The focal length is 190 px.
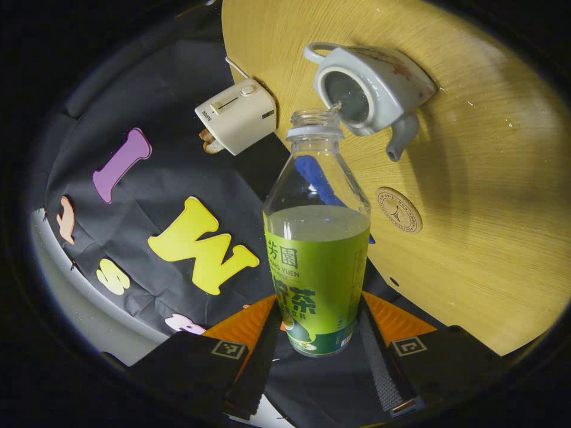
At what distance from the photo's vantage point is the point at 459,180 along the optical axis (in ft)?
0.449

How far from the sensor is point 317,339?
0.100m

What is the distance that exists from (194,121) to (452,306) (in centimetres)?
101.1

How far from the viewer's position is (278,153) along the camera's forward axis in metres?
0.549

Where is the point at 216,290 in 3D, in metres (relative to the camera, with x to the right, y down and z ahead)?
(-0.282, 0.331, 0.645)

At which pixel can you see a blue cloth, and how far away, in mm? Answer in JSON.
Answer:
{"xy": [316, 178], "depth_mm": 91}

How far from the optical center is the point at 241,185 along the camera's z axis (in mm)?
552

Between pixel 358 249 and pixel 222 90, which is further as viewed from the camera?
pixel 222 90

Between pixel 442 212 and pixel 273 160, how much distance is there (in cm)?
47.4

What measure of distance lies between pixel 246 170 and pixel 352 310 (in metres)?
0.517

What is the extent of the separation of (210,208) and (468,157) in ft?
2.011

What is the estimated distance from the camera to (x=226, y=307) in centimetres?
67.5

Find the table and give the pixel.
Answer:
(501, 178)

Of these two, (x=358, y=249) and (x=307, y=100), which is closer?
(x=358, y=249)

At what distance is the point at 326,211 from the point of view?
0.283 feet

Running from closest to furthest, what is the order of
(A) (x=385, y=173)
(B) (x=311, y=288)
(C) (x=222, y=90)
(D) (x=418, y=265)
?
1. (B) (x=311, y=288)
2. (A) (x=385, y=173)
3. (D) (x=418, y=265)
4. (C) (x=222, y=90)

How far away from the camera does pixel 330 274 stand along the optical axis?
0.287ft

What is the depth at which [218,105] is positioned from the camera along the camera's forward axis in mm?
288

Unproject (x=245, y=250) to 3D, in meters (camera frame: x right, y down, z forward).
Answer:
(-0.135, 0.137, 0.610)
